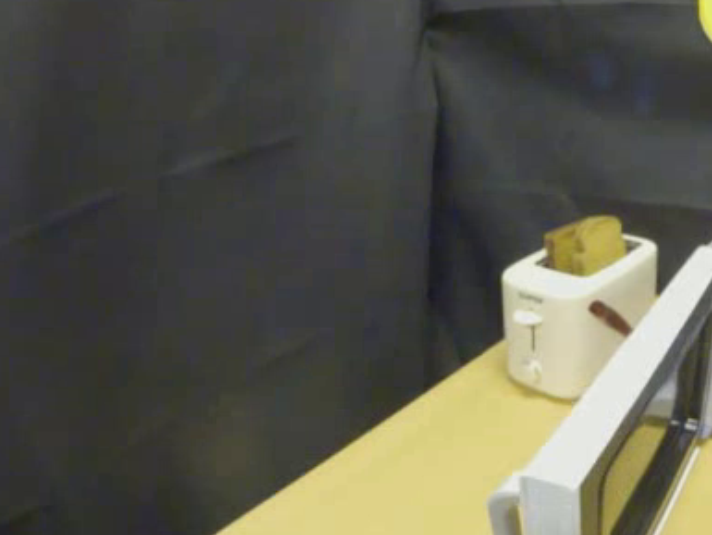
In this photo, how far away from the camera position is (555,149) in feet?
3.42

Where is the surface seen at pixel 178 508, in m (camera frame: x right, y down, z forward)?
(-0.348, 0.441, 0.931)

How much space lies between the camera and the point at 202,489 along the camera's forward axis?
96.2 cm

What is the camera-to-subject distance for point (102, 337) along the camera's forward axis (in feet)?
2.80

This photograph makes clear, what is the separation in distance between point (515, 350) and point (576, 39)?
0.65 m

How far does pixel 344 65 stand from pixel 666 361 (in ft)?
2.89

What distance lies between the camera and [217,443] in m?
0.98

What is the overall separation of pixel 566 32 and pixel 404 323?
0.71m

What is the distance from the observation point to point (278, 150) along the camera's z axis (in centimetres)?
100.2

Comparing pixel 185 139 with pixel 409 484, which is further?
pixel 185 139

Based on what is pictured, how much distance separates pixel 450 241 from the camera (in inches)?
49.35

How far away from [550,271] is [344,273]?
0.46 meters

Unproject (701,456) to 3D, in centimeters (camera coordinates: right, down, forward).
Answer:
(37.3, 24.2, 54.3)

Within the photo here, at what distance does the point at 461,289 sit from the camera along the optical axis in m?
1.29

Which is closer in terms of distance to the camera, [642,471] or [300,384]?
[642,471]

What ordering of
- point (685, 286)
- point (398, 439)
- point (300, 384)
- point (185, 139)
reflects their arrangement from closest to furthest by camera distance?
1. point (685, 286)
2. point (398, 439)
3. point (185, 139)
4. point (300, 384)

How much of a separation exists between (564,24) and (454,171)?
405mm

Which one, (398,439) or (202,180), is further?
(202,180)

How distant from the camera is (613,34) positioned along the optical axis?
35.34 inches

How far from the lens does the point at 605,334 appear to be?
686 millimetres

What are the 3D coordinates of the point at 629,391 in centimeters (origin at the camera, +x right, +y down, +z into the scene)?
(16.3, 8.6, 32.2)

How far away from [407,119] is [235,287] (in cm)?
49.4

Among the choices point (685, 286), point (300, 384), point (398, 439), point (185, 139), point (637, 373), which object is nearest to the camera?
point (637, 373)
